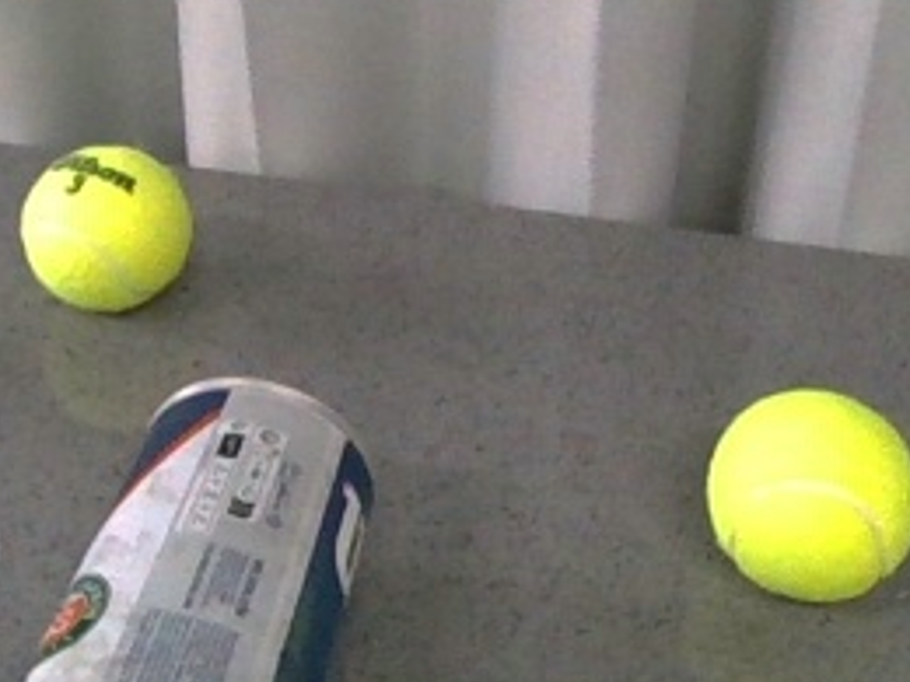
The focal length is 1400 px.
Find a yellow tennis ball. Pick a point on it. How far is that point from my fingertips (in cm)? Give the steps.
Where the fingertips would meet: pixel (545, 501), depth ≈ 10.0 cm
Yellow tennis ball: pixel (810, 477), depth ≈ 43.5 cm
Forward = object depth − fingertip depth = 43.5 − 10.0 = 33.5 cm
Right of the fingertips ≈ 10.9 cm
Down from the fingertips ≈ 6.8 cm
Straight-line distance = √(forward² + right² + down²) = √(33.5² + 10.9² + 6.8²) = 35.9 cm
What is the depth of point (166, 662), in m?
0.340
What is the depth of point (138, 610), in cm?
35.3
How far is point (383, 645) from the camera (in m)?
0.444
